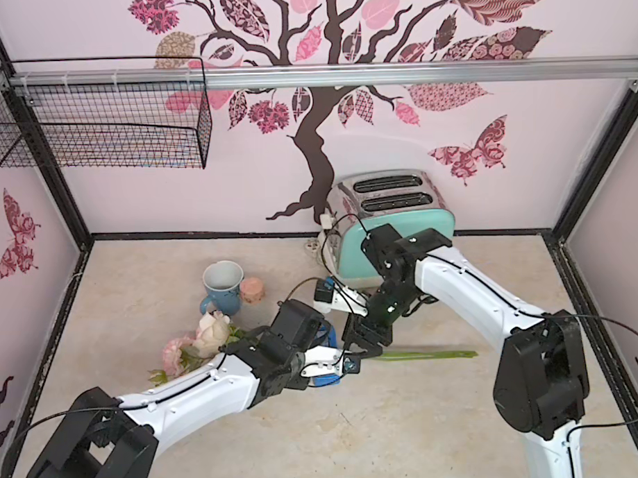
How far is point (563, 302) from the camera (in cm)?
111.1
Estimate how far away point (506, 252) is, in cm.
121.1
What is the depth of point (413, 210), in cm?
102.4
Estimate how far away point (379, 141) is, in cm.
109.3
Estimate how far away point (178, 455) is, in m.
0.897
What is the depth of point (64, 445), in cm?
47.1
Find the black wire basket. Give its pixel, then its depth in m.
(78, 122), 1.227 m
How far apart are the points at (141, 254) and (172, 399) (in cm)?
74.7
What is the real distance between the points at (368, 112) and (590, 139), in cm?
50.0
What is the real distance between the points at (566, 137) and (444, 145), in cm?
26.5
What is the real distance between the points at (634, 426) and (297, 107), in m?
0.897
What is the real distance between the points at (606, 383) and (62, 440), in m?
0.964
